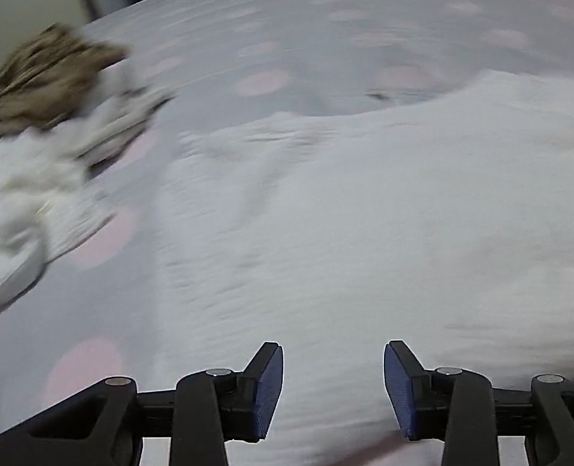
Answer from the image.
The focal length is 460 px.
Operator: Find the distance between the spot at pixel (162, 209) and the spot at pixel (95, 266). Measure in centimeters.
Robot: About 7.7 centimeters, straight-line.
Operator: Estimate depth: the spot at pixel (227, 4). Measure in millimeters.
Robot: 969 millimeters from the camera.
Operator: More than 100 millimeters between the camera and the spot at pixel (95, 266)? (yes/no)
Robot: Yes.
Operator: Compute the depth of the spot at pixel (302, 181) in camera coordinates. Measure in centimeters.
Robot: Around 33.5 centimeters.
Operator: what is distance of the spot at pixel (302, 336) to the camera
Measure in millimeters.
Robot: Somewhere near 233 millimeters.
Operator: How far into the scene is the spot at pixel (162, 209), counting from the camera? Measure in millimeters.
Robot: Roughly 394 millimeters from the viewpoint.
